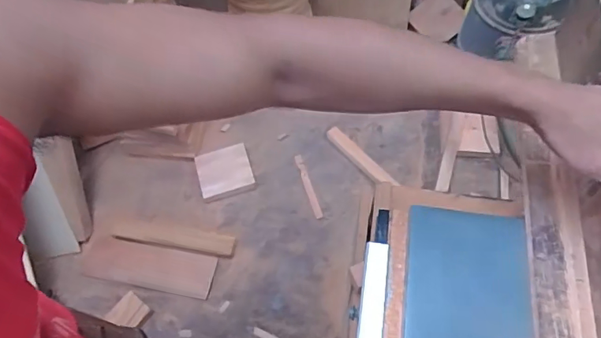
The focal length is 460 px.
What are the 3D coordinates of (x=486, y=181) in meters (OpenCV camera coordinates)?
(0.577, 0.037, 1.440)

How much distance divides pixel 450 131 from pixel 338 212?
474mm

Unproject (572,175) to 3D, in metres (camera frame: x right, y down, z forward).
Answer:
(0.289, 0.007, 0.494)

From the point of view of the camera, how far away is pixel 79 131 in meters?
0.300

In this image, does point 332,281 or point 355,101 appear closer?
point 355,101

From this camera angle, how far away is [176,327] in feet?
4.433

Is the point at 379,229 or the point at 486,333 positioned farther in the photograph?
the point at 379,229

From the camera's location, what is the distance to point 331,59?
0.366 metres

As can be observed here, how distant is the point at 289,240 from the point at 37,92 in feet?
3.846

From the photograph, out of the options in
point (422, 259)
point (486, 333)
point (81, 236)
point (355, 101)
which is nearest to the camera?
point (355, 101)

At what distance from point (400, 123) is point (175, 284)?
0.913 m

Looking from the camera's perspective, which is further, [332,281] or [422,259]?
[332,281]

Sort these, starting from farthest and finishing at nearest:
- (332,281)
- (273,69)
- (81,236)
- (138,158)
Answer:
1. (138,158)
2. (81,236)
3. (332,281)
4. (273,69)

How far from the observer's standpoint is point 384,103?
0.402m

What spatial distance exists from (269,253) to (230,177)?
0.308 m

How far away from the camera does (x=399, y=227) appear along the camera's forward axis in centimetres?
52.8

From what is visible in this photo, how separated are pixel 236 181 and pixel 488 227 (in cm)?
112.4

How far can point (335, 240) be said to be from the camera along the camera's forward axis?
137.0 centimetres

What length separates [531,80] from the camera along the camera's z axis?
0.382m

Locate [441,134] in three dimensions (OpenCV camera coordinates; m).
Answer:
(0.469, -0.114, 1.541)

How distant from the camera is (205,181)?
154.9 centimetres

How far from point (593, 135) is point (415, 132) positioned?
121.6 centimetres

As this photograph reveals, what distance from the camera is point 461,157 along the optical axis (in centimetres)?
147.9
